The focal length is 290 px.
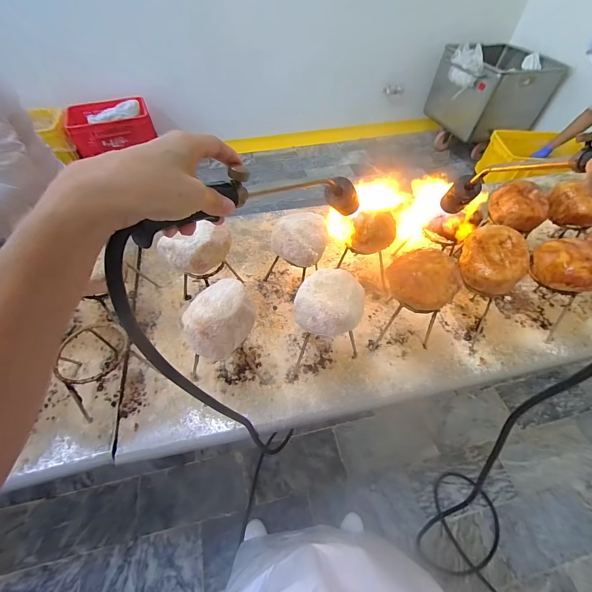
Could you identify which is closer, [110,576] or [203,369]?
[203,369]

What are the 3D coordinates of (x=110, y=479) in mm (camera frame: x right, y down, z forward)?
(-788, 777, 1224)

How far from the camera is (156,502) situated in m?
1.180

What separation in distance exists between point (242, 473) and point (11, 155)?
1.332 meters

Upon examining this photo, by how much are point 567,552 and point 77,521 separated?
1935 millimetres

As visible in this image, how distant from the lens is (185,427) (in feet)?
1.967

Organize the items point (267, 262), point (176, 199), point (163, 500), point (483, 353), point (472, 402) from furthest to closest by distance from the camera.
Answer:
point (472, 402) > point (163, 500) > point (267, 262) > point (483, 353) > point (176, 199)

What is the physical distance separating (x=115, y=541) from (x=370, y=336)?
1.291 meters

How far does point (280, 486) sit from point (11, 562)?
3.542 feet

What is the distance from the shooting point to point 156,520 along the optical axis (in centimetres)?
115.3

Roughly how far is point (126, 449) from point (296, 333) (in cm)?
42.7

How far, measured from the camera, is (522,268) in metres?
0.576

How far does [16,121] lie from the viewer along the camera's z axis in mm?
764

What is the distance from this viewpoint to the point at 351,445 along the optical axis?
1277 mm

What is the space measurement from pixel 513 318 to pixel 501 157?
1846mm

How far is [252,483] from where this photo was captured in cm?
120.7

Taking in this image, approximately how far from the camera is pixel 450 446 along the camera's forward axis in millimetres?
1306

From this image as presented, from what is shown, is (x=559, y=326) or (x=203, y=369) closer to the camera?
(x=203, y=369)

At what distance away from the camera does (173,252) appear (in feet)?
1.883

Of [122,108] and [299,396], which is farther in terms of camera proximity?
[122,108]

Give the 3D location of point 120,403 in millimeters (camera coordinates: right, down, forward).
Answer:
(-382, 234, 626)

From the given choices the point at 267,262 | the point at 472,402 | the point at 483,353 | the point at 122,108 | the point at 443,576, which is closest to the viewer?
the point at 483,353

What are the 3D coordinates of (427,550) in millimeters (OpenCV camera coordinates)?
(472, 919, 1059)
